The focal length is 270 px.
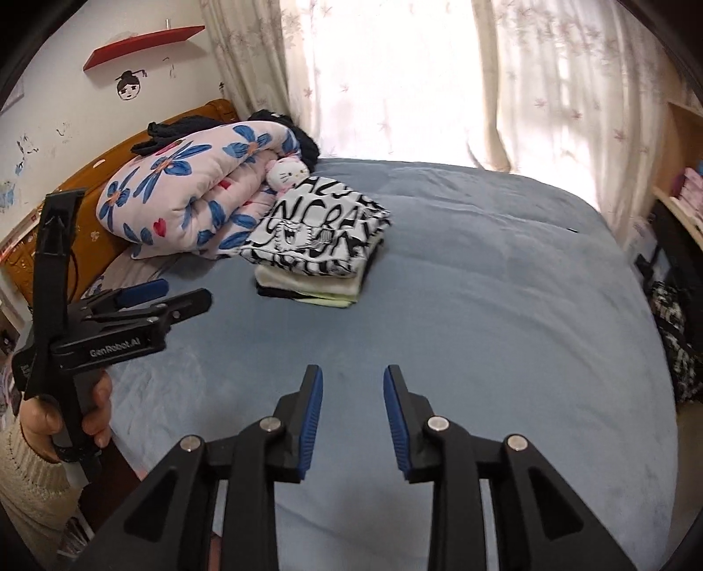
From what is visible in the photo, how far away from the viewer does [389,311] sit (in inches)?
23.76

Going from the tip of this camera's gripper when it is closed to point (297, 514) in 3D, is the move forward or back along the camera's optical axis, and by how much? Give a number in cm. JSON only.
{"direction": "forward", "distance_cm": 19.9}

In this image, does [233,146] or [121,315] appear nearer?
[121,315]

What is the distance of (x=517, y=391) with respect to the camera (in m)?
0.43

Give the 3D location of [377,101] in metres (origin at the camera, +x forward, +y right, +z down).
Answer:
(1.029, 0.120, -0.976)

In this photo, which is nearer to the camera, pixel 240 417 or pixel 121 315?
pixel 121 315

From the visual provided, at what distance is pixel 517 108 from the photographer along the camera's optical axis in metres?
0.80

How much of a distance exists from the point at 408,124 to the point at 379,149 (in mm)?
209

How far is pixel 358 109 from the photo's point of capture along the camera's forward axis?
108.5 centimetres

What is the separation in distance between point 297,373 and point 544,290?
647 millimetres

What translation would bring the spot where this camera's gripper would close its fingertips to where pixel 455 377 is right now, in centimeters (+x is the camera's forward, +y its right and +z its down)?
(34.5, 19.5, 10.7)

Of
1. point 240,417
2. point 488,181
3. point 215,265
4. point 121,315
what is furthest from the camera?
point 488,181

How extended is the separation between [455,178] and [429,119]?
34.2 cm

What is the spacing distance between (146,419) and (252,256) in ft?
1.62

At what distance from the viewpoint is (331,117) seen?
115.0 centimetres

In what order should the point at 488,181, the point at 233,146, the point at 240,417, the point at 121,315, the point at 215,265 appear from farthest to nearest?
1. the point at 488,181
2. the point at 215,265
3. the point at 233,146
4. the point at 240,417
5. the point at 121,315

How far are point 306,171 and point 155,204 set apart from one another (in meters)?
0.61

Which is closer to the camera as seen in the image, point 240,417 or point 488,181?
point 240,417

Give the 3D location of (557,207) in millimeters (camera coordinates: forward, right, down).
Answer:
(807, 830, -386)

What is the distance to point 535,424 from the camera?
1.241 feet

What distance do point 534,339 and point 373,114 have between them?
1.21 metres

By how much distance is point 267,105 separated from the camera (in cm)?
118.4

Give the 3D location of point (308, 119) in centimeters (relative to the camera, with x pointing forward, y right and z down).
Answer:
(119.7, -24.2, -99.7)

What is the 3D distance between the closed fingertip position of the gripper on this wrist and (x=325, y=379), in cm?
40.2

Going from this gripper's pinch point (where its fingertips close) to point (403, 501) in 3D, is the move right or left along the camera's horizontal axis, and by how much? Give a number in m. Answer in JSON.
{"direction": "right", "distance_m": 0.078}

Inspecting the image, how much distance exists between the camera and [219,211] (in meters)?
0.75

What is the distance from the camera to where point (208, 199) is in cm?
72.6
